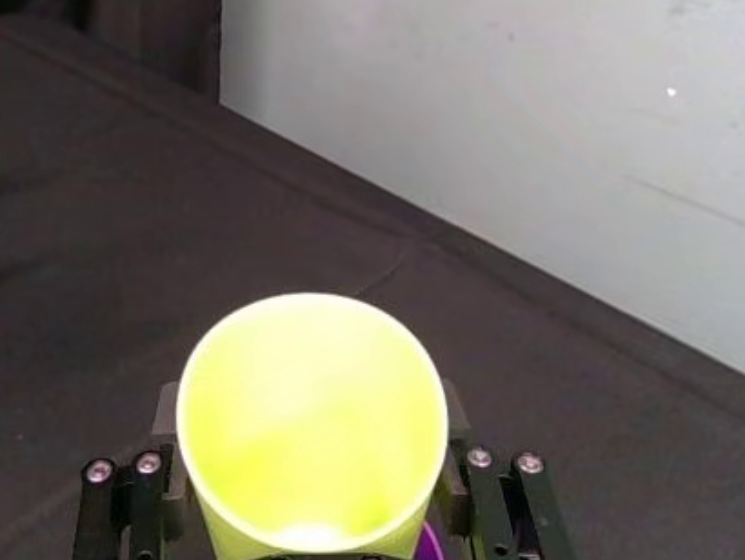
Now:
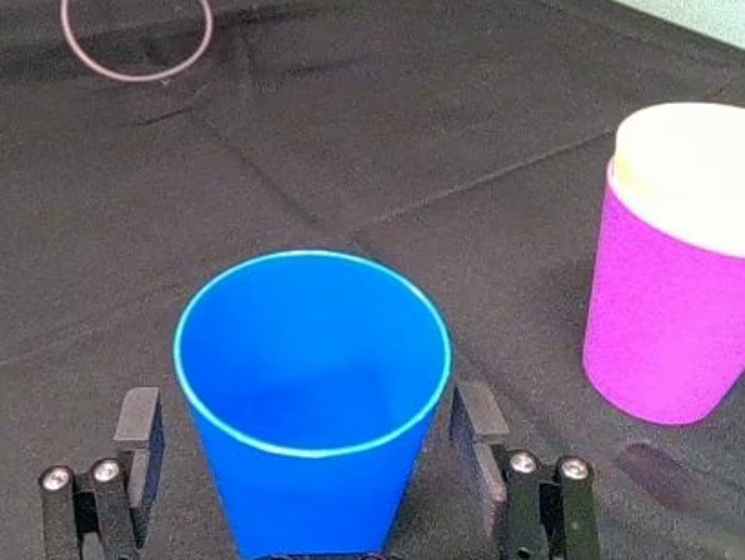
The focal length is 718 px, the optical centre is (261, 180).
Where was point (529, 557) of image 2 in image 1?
on the gripper
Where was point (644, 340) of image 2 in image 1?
out of view
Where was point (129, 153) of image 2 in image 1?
out of view
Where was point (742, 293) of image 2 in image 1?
out of view
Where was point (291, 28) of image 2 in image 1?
out of view
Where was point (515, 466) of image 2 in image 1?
on the gripper
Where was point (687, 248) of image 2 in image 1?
out of view
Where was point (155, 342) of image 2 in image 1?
out of view
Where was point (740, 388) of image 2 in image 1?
out of view
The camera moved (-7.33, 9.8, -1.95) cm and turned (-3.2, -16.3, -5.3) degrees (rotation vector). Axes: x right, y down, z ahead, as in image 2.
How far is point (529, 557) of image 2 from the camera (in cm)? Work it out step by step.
Match in image 1: it moves with the camera, so can't triangulate
Depth by eye ≈ 13.8 cm
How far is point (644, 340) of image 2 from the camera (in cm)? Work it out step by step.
Match in image 1: out of view, so can't triangulate
Depth by eye ≈ 22.0 cm
